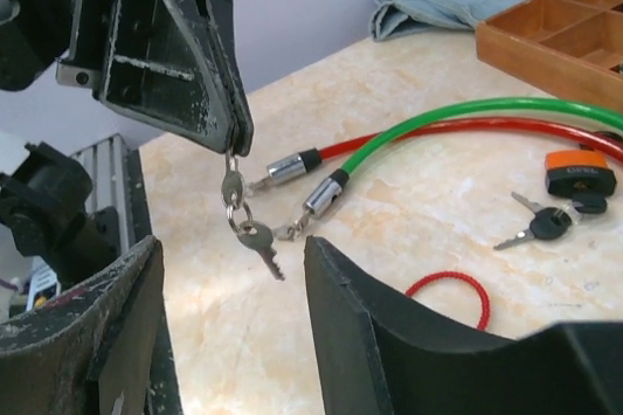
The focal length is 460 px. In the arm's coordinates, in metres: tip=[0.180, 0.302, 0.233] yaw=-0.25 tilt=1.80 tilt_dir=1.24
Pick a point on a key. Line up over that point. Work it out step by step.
Key: at (551, 222)
Where the gripper would land: below the picture
Gap right in the picture ≈ 0.188 m
Gap up in the picture ≈ 0.160 m
Picture right, in the arm's axes = (cos(yaw), sin(yaw)) = (cos(-0.25), sin(-0.25)) = (0.969, -0.247)
Picture up, in the arm's axes = (-sin(yaw), cos(yaw)) = (0.247, 0.969)
Move = gap right * picture right + gap up * picture up = 0.188 * (0.969, -0.247) + 0.160 * (0.247, 0.969) = (0.222, 0.109) m
Target = tip + move = (0.180, 0.302) + (0.222, 0.109) = (0.402, 0.411) m
Distance to move = sqrt(0.222^2 + 0.109^2) = 0.247 m
Lined up before moving (within 0.02 m)? 0.247 >= 0.02, so no
